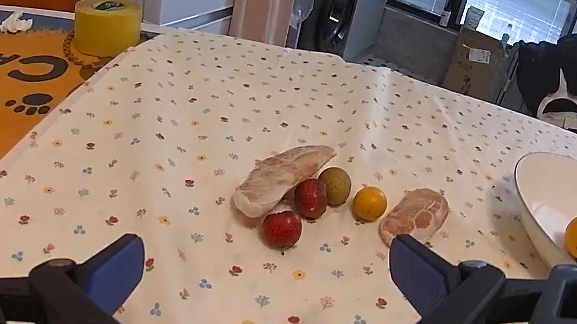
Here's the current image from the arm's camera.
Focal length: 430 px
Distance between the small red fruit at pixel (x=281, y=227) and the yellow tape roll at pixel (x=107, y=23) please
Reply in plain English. They're about 32 centimetres apart.
